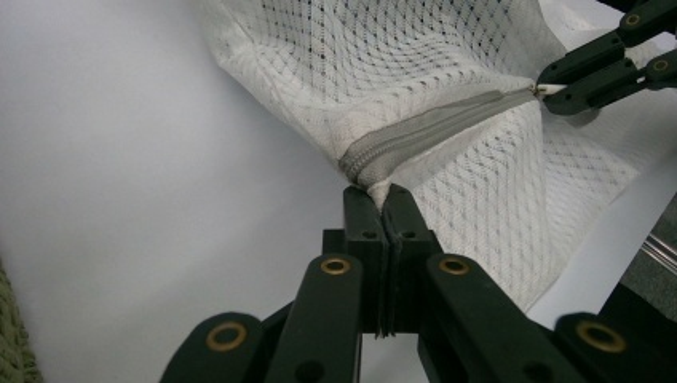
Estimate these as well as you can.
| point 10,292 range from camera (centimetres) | 12.0 |
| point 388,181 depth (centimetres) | 11.4 |
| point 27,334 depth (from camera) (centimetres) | 11.7 |
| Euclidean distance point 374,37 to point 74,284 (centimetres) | 16.9 |
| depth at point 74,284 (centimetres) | 12.9 |
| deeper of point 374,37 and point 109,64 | point 109,64 |
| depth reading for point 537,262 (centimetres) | 14.9 |
